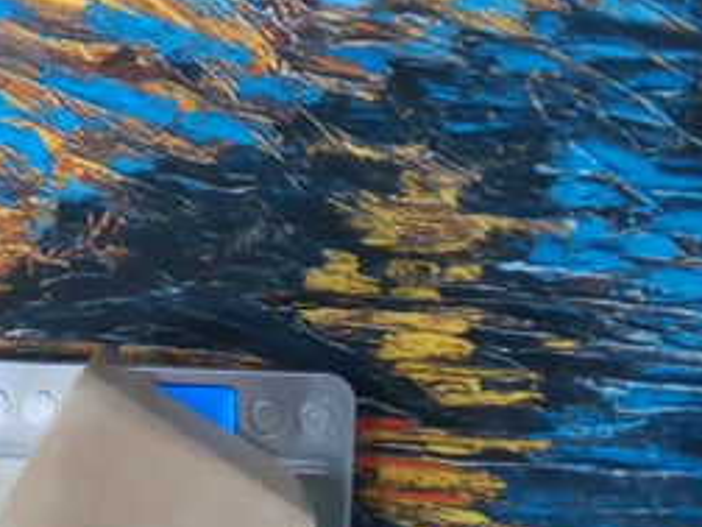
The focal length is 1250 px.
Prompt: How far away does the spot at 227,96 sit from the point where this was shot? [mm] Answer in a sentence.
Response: From where the picture was taken, the spot at 227,96 is about 326 mm away.

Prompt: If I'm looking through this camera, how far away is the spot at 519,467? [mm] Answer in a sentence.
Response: As far as I can tell, the spot at 519,467 is 342 mm from the camera.

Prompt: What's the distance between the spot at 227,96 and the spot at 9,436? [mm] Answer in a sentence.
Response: The distance from the spot at 227,96 to the spot at 9,436 is 104 mm.

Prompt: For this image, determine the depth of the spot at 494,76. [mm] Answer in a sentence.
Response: In this image, the depth of the spot at 494,76 is roughly 334 mm.

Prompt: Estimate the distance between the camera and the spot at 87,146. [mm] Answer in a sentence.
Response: The camera's distance to the spot at 87,146 comes out to 323 mm.

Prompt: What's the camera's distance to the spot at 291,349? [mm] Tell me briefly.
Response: The spot at 291,349 is at a depth of 333 mm.

